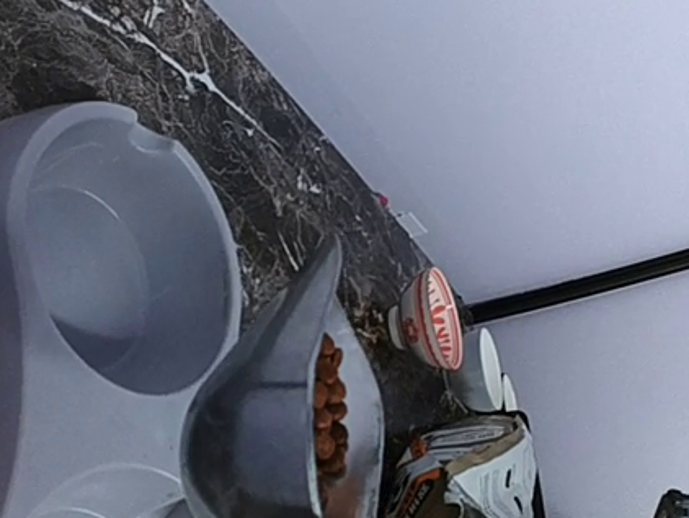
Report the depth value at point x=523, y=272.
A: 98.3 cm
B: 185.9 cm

A

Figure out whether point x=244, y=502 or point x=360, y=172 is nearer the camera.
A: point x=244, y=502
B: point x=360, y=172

A

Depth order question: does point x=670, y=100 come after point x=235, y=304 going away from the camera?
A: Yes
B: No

A

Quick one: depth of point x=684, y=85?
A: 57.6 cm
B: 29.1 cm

A

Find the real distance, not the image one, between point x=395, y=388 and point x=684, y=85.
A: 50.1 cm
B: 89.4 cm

A

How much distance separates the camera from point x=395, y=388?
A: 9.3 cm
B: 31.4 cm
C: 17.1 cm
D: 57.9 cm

D

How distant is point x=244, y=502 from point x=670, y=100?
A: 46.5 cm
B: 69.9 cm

B

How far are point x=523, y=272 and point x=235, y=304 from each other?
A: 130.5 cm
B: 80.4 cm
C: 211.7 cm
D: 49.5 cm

B

